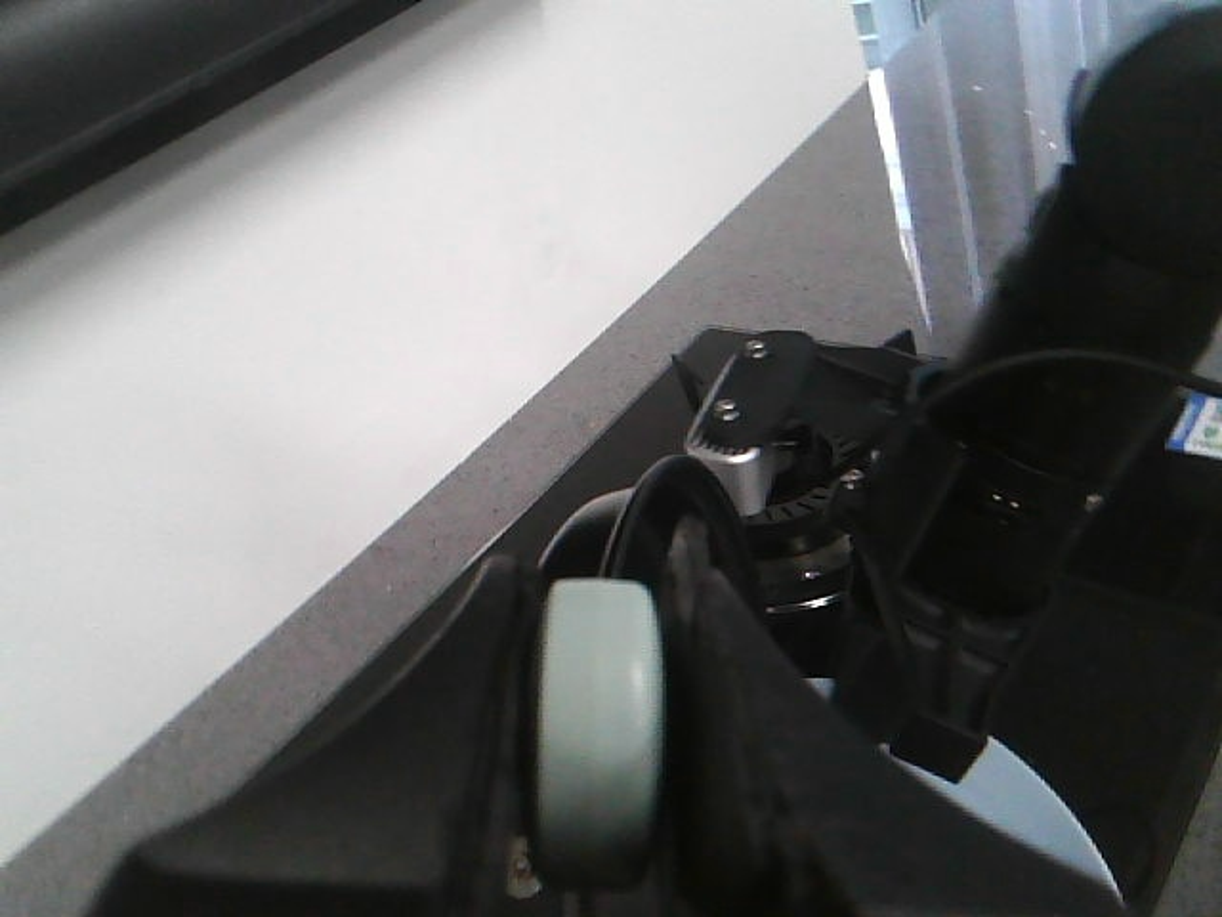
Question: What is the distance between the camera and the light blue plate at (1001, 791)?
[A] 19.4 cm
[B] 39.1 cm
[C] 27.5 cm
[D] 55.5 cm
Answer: B

